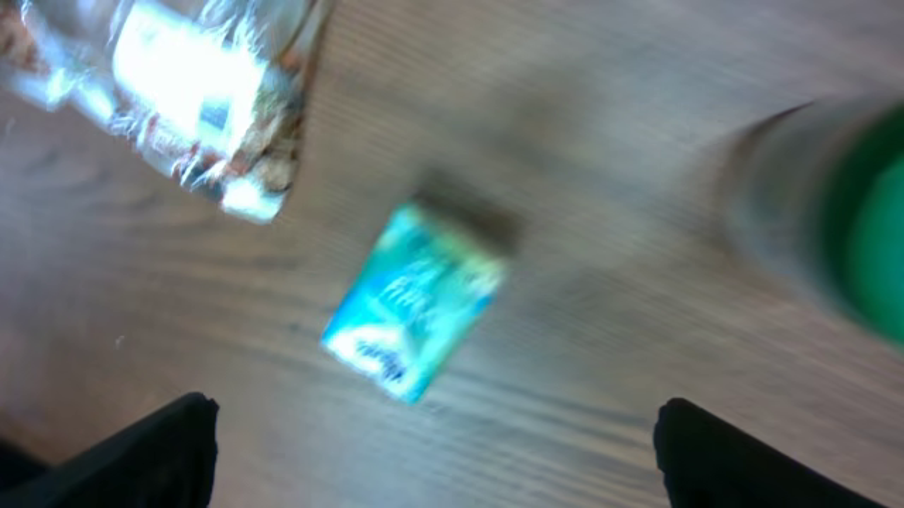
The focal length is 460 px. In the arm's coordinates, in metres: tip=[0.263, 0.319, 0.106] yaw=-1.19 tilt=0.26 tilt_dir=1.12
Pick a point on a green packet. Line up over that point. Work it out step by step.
Green packet: at (418, 297)
Going straight down, the gripper lands at: (488, 290)
Offset right in the picture ≈ -0.027 m
Offset up in the picture ≈ -0.004 m
Picture right, in the arm's axes = (cos(yaw), sin(yaw)) = (cos(-1.19), sin(-1.19)) = (0.372, -0.928)
Picture up, in the arm's axes = (-sin(yaw), cos(yaw)) = (0.928, 0.372)
Move = offset right × picture right + offset up × picture up = -0.027 × (0.372, -0.928) + (-0.004) × (0.928, 0.372) = (-0.014, 0.024) m
Target = tip + move = (0.263, 0.319) + (-0.014, 0.024) = (0.249, 0.343) m
Length of the move = √((-0.014)² + 0.024²) = 0.028 m
Lined up before the move (within 0.02 m)? 0.028 ≥ 0.02, so no
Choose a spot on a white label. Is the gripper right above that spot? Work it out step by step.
White label: at (192, 75)
Going straight down, the gripper lands at: (488, 290)
Offset right in the picture ≈ -0.113 m
Offset up in the picture ≈ 0.081 m
Picture right, in the arm's axes = (cos(yaw), sin(yaw)) = (cos(-1.19), sin(-1.19)) = (0.372, -0.928)
Picture up, in the arm's axes = (-sin(yaw), cos(yaw)) = (0.928, 0.372)
Move = offset right × picture right + offset up × picture up = -0.113 × (0.372, -0.928) + 0.081 × (0.928, 0.372) = (0.033, 0.135) m
Target = tip + move = (0.263, 0.319) + (0.033, 0.135) = (0.296, 0.454) m
Length of the move = √(0.033² + 0.135²) = 0.139 m
Lined up (within 0.02 m)? 0.139 ≥ 0.02, so no
